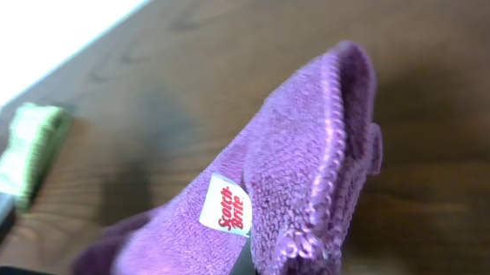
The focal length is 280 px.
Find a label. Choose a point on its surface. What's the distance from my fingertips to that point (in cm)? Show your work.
Where the fingertips would meet: pixel (266, 259), depth ≈ 9.5 cm
Label: pixel (226, 216), depth ≈ 16.0 cm
Ahead = object depth − fingertip depth = 16.0 − 9.5 = 6.5 cm
Right of the fingertips ≈ -2.3 cm
Down from the fingertips ≈ 0.0 cm
Distance = √(ahead² + right² + down²) = √(6.5² + (-2.3)² + 0.0²) = 6.9 cm
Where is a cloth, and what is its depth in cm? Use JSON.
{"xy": [180, 270], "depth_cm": 18.3}
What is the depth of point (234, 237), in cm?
16.3
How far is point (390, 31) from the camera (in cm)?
17.4
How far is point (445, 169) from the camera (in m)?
0.133
